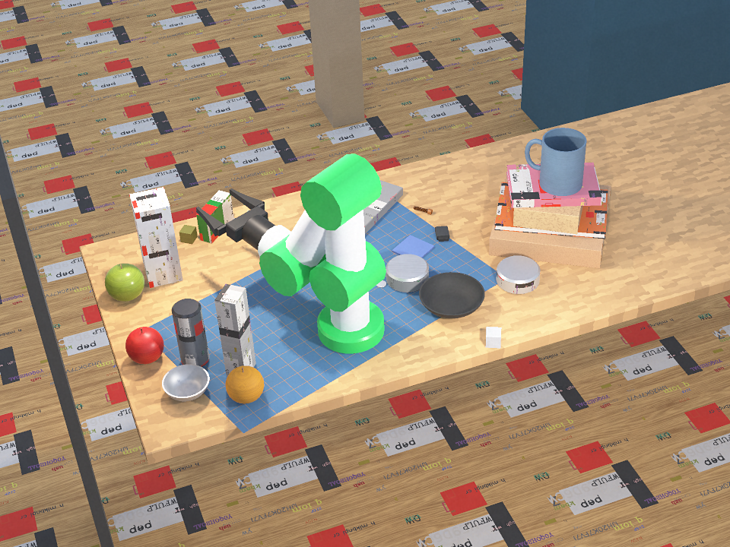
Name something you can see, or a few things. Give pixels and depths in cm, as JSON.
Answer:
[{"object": "bowl", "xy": [185, 382], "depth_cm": 221.6}]

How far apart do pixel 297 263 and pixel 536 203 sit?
52.2 cm

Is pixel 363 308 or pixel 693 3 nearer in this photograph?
pixel 363 308

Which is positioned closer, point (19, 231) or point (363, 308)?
point (19, 231)

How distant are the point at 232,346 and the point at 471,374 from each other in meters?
1.320

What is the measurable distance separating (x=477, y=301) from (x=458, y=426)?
0.955m

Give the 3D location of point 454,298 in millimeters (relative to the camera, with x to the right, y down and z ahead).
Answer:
(174, 50, 2364)

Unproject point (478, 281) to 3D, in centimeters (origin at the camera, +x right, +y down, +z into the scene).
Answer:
(22.1, 1.5, 235.8)

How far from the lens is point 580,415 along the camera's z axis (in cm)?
324.0

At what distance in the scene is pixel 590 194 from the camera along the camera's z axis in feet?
7.911

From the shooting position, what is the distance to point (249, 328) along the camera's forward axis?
218.7cm

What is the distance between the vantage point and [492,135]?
426.9 cm

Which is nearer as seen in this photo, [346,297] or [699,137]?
[346,297]

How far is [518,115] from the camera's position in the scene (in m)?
4.359

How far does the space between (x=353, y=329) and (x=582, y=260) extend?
0.499 metres

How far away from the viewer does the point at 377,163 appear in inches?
163.95

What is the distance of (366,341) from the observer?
7.374ft

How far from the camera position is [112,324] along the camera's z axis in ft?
7.717
